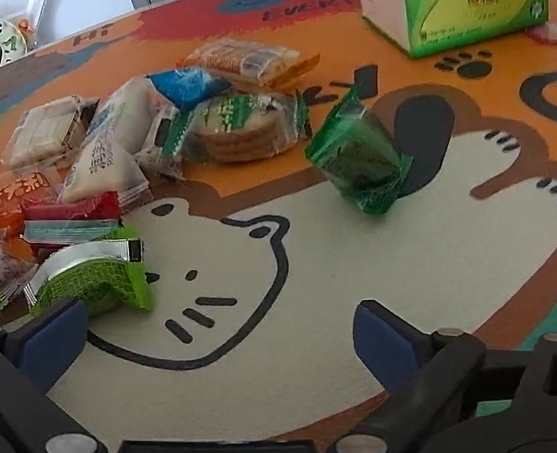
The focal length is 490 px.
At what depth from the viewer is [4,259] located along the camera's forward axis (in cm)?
21.9

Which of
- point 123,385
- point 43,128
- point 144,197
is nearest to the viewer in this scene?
point 123,385

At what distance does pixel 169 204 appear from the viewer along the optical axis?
261 millimetres

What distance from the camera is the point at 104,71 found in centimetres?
44.3

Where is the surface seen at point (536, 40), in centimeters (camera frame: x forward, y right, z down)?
(31.4, 19.6, -13.2)

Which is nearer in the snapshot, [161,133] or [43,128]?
[161,133]

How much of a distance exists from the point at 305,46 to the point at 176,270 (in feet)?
0.769

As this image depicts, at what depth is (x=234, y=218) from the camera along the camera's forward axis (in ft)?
0.794

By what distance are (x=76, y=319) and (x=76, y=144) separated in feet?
0.727

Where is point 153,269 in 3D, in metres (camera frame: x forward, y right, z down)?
(0.227, -0.058, 0.021)

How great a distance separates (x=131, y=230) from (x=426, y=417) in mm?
186

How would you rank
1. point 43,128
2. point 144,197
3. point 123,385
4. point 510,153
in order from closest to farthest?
point 123,385
point 510,153
point 144,197
point 43,128

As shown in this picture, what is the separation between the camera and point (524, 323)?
16.6 centimetres

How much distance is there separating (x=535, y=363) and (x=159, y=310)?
161 mm

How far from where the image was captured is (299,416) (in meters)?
0.161

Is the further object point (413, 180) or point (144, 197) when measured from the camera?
point (144, 197)

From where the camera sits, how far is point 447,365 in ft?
0.272

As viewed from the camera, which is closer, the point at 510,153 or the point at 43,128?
the point at 510,153

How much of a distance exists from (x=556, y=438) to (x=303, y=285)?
0.149 m

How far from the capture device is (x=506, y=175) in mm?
224

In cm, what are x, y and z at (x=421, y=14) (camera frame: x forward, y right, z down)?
(29.8, 9.8, -13.7)

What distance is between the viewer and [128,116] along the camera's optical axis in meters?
0.284

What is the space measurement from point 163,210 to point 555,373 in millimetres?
213
